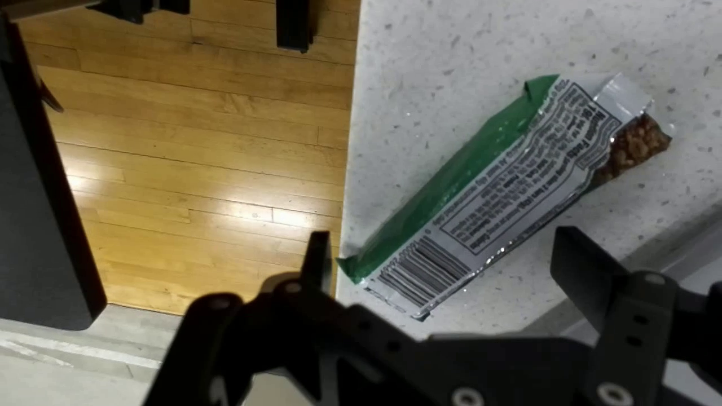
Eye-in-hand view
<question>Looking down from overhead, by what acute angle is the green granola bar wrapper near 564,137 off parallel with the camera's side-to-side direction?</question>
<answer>~46 degrees.</answer>
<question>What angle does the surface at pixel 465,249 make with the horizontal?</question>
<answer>~6 degrees.</answer>
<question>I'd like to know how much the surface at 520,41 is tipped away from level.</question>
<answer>~0 degrees.</answer>
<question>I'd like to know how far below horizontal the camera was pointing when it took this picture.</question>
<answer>~56 degrees.</answer>
